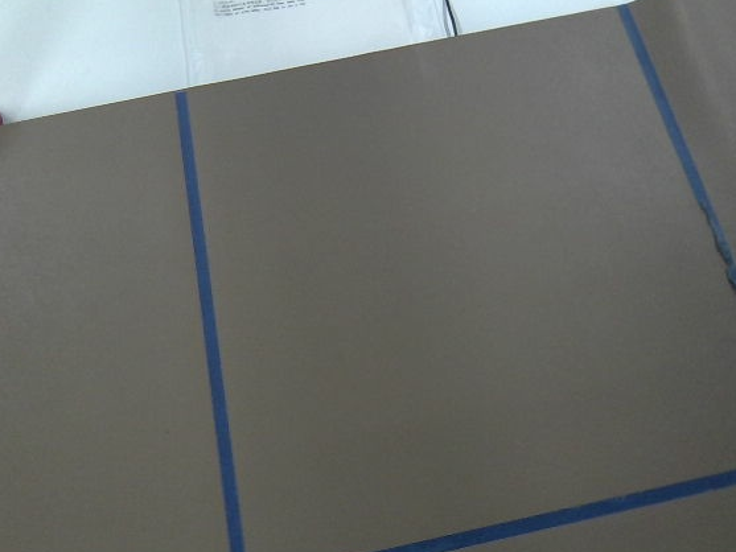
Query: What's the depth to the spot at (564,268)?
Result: about 482 mm
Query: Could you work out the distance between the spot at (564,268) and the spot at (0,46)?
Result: about 614 mm
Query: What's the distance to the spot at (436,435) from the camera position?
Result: about 442 mm
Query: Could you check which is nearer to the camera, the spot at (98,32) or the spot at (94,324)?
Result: the spot at (94,324)
